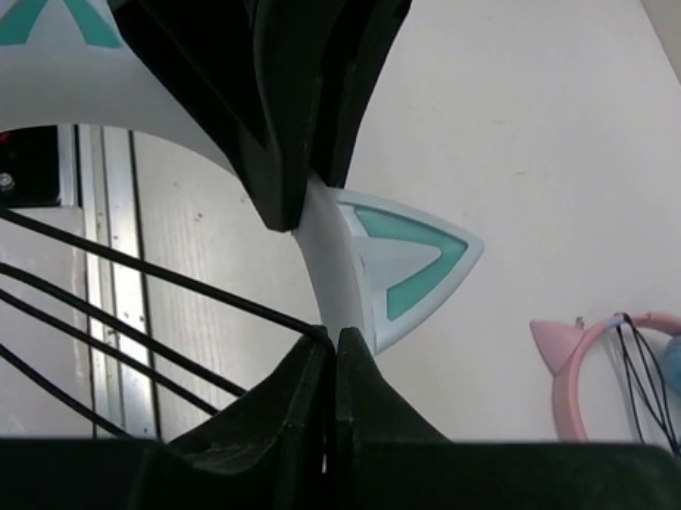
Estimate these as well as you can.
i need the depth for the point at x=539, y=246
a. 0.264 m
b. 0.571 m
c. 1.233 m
b. 0.571 m
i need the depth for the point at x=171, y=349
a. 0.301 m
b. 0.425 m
b. 0.425 m
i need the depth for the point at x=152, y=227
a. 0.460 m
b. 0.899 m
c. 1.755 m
a. 0.460 m
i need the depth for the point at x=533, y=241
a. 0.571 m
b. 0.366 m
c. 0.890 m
a. 0.571 m
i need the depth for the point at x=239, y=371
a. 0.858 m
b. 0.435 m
b. 0.435 m
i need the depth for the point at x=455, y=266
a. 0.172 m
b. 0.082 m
a. 0.172 m
